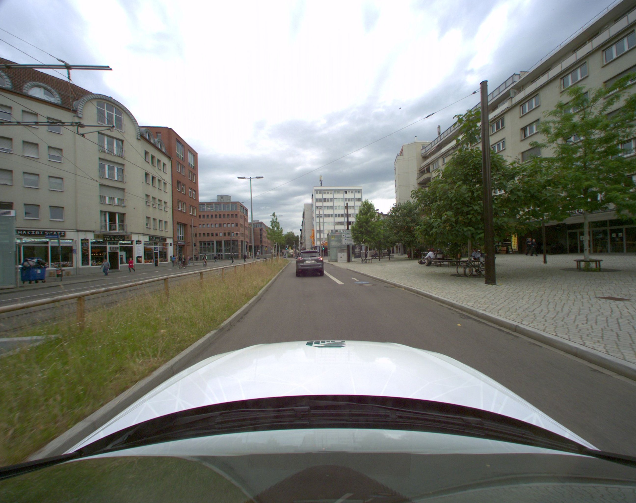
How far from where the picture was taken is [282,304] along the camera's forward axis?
7.18m

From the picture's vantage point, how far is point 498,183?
409 inches

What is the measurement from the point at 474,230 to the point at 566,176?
4945 mm

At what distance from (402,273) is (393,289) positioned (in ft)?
17.8

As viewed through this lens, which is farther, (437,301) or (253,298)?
(253,298)

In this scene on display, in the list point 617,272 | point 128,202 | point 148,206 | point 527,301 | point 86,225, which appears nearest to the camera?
point 527,301

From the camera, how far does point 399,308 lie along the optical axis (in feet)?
21.0

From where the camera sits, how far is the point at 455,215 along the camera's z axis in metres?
11.0

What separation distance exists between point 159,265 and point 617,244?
52108 mm

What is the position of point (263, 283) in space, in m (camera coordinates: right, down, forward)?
(-2.78, 1.54, 11.14)

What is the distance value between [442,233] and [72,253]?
3555 cm

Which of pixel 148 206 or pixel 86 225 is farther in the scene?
pixel 148 206

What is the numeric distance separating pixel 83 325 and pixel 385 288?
8.72 m

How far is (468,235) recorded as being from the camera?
10.7 m

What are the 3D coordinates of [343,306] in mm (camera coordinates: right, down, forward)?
(608, 1581, 6744)

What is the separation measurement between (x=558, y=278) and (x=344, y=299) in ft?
30.6

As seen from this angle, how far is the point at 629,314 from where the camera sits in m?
4.86

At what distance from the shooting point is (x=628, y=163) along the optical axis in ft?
35.1

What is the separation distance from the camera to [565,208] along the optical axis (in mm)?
11452

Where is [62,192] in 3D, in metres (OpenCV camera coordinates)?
(-26.69, -5.79, 24.41)

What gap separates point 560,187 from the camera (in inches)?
429

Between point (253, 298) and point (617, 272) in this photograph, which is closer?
point (253, 298)

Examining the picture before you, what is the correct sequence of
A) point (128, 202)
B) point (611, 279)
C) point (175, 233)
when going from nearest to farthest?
point (611, 279) < point (128, 202) < point (175, 233)
